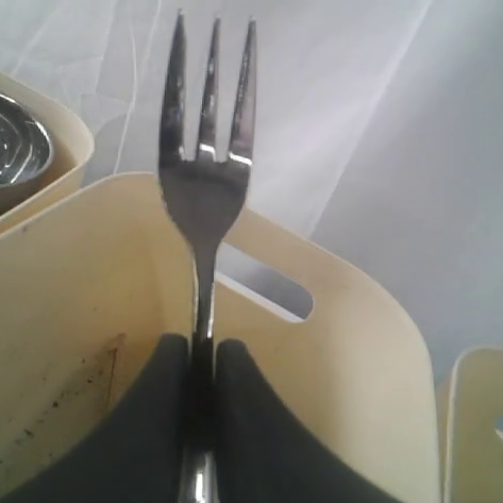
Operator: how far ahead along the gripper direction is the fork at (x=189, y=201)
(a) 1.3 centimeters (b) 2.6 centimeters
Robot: a
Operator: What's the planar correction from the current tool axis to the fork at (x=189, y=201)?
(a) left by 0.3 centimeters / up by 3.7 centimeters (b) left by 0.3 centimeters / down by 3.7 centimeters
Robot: a
